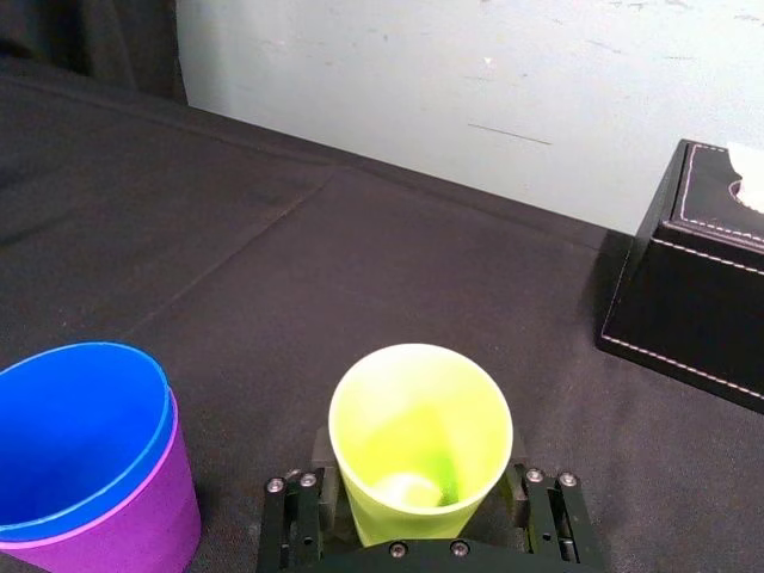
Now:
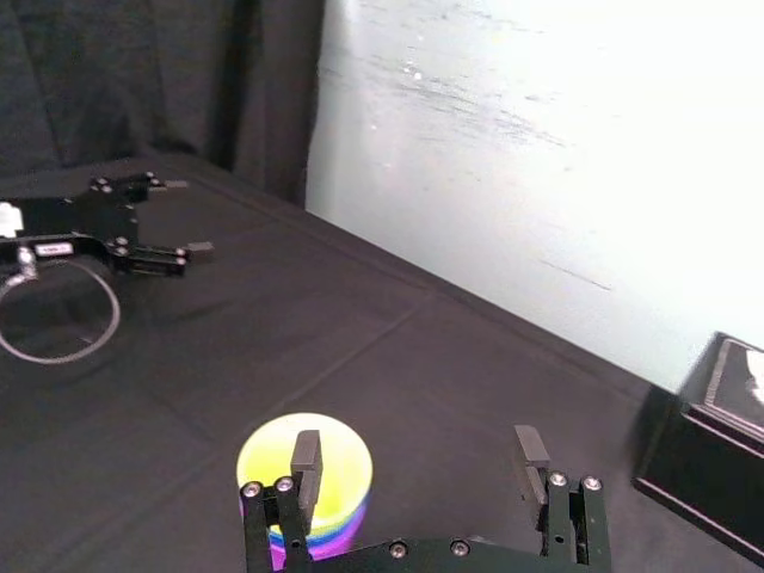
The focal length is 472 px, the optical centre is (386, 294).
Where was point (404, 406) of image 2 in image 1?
[301, 302]
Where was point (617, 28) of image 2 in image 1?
out of view
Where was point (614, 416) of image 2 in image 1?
[565, 270]
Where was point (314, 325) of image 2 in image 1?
[182, 226]
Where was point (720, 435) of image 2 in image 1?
[698, 254]
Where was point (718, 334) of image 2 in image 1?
[683, 142]
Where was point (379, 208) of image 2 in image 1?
[281, 98]
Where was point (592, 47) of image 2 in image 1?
out of view
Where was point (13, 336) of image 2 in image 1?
out of view
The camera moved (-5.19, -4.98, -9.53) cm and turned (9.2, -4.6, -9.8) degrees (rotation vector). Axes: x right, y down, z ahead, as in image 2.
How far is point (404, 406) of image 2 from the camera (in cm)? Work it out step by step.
Match in image 1: (301, 302)
Lens distortion: small
With the camera's turn undone = (301, 302) rotated by (-9.2, 4.6, 9.8) degrees = (332, 366)
Shift in x = 332 - 404 = -72 px
Pixels from centre = 332 - 386 = -54 px
Depth = (focal length * move right - pixels from centre * move ahead) / shift = (472 * (-5.19) - (-54) * (-9.53)) / (-72) = (-2449.68 - 514.62) / (-72) = -2964.3 / (-72) = 41.2 cm
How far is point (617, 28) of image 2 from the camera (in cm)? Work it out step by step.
Match in image 1: out of view, so can't triangulate
Estimated depth: about 60.4 cm
